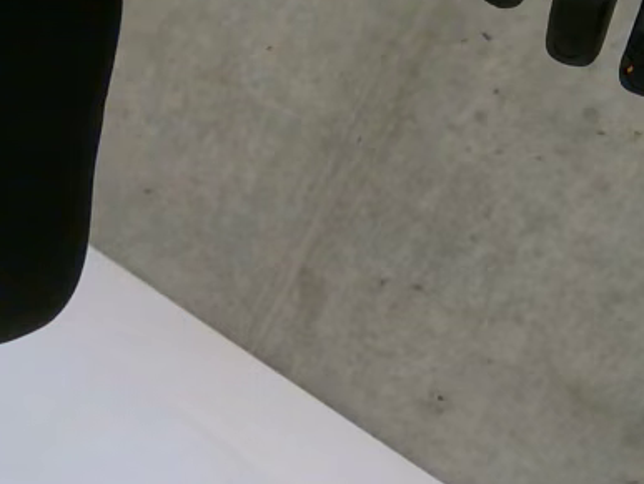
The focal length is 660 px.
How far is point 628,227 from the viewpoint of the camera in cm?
59.6

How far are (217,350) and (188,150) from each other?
234 millimetres

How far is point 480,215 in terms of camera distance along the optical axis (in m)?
0.651

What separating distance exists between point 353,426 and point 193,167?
1.138 ft

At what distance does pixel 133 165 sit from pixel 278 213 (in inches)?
7.94

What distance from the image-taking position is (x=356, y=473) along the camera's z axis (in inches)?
24.76

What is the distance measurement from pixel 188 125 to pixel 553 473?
0.550 meters

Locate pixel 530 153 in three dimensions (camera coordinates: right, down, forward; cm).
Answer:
(20.4, -8.6, 62.7)

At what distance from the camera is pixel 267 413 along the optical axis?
2.162 feet

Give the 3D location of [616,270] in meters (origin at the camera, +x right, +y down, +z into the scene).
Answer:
(0.280, 0.027, 0.603)

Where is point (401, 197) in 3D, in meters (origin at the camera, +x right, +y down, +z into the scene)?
(0.084, -0.047, 0.682)

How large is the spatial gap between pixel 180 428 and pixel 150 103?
40.1cm

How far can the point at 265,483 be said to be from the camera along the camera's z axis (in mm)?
556

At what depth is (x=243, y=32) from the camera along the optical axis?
740 mm

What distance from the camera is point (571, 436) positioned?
63.1cm

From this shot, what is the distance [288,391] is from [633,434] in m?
0.353

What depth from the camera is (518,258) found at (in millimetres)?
639

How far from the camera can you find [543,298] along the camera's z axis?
2.073 ft
